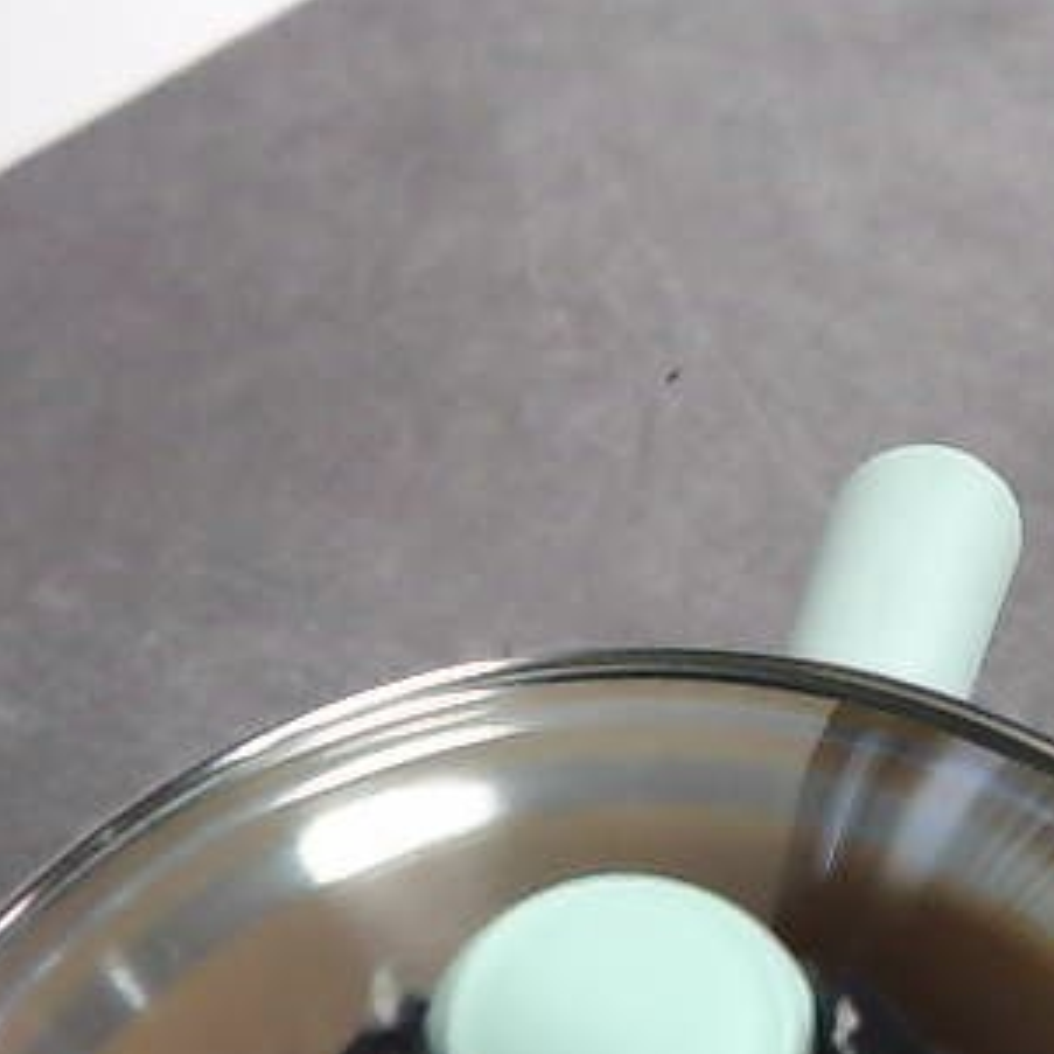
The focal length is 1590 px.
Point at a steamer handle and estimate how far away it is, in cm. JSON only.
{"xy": [912, 562], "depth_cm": 24.9}
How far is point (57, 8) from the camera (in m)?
0.595
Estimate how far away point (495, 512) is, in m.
0.447
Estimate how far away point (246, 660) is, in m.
0.409
